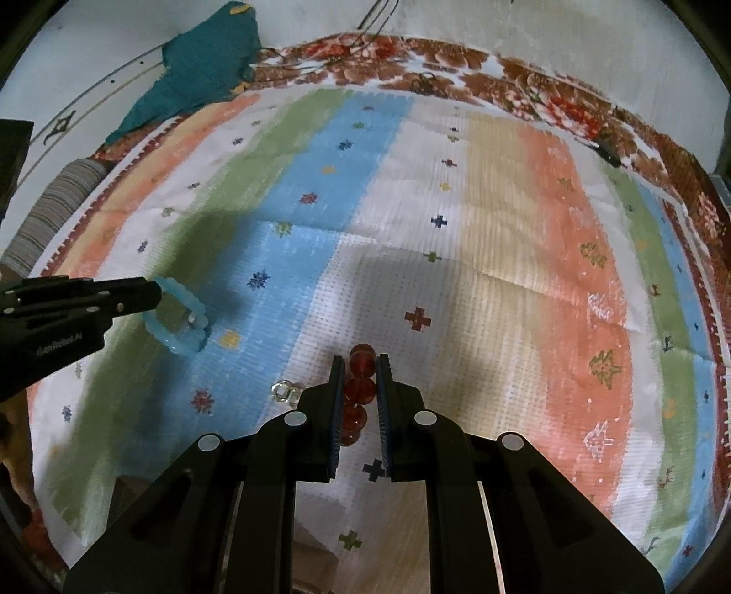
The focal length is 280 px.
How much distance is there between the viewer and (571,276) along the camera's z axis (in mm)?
228

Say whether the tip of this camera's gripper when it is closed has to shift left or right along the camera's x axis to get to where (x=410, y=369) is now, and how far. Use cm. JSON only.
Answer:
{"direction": "right", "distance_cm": 3.1}

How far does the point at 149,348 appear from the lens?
203 mm

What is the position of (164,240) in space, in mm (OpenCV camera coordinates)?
(-239, -70, 269)

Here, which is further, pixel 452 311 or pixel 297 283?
pixel 297 283

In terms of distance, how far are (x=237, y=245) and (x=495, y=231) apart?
260mm

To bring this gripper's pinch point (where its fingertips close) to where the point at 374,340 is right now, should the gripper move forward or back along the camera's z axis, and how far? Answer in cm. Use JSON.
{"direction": "forward", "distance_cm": 7.7}

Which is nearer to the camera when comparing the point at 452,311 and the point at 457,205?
the point at 452,311

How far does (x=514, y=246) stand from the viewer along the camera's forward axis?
9.68 inches

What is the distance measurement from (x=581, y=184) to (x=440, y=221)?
285 millimetres

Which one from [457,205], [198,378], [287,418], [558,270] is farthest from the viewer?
[457,205]

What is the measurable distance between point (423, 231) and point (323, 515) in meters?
0.25

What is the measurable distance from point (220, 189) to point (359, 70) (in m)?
0.49

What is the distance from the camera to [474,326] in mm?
207

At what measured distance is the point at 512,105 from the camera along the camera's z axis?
1.413 ft

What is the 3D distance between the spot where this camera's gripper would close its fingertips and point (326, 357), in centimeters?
7.9

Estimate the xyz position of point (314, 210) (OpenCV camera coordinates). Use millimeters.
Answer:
(-53, -92, 279)

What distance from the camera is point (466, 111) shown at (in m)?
0.41

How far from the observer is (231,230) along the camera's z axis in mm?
271

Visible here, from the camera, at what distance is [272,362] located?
202 millimetres

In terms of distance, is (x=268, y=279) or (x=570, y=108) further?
(x=570, y=108)

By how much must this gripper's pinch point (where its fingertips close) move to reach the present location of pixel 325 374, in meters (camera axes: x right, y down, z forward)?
(-0.029, 0.018, 0.067)

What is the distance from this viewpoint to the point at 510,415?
0.568 feet

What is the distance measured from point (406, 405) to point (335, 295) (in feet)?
0.48

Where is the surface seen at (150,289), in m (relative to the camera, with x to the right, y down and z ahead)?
(-0.135, -0.006, 0.140)

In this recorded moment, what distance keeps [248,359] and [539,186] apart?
0.39 meters

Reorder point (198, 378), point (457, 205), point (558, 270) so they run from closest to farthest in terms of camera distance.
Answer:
point (198, 378)
point (558, 270)
point (457, 205)
